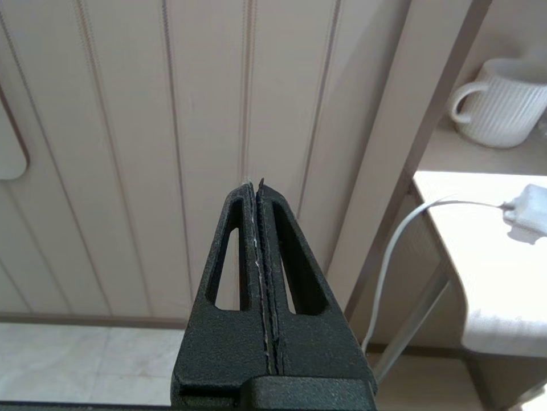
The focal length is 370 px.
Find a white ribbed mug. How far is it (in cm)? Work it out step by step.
Location: (513, 89)
Edges: (473, 141), (524, 60)
Size in the image = sqrt((524 - 473)^2 + (141 - 60)^2) = 96 px
Physical size ≈ 13.6 cm
Depth = focal length * physical size / size in the image = 370 * 13.6 / 96 = 52.4 cm
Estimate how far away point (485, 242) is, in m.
0.403
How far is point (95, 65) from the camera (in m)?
0.515
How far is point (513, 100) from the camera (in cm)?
50.0
